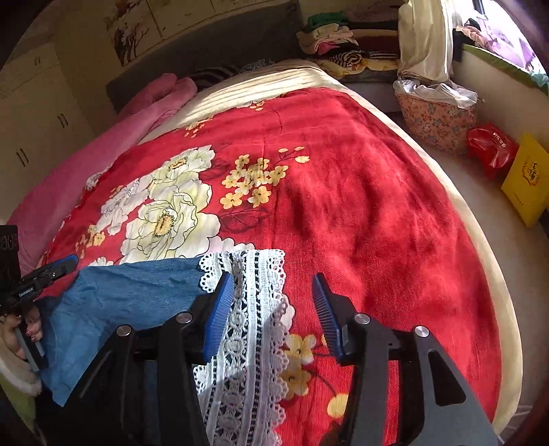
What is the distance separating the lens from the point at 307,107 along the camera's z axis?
37.2 centimetres

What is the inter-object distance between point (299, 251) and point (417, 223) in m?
0.103

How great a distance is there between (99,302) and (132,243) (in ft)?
0.344

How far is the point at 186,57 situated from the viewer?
1.359m

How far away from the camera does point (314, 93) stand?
41.8 cm

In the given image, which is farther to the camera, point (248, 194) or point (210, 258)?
point (248, 194)

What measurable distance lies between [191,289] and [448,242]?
8.31 inches

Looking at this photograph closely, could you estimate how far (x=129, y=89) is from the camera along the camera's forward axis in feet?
4.894

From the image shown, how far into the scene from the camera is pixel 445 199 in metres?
0.145

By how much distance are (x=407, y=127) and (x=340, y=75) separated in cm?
54.9

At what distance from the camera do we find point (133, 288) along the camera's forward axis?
0.537 feet

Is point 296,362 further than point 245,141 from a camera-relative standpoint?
No

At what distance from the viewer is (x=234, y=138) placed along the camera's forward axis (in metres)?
0.358

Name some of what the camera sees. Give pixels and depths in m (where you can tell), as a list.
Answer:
- white lace hem (254, 309)
- red floral bedspread (360, 206): 0.173 m

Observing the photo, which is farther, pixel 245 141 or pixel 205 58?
pixel 205 58

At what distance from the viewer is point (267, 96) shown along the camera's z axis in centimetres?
54.7

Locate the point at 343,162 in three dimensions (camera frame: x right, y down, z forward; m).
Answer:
(0.077, -0.069, 0.214)

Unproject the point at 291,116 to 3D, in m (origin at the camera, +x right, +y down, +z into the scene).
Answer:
(0.035, -0.204, 0.357)
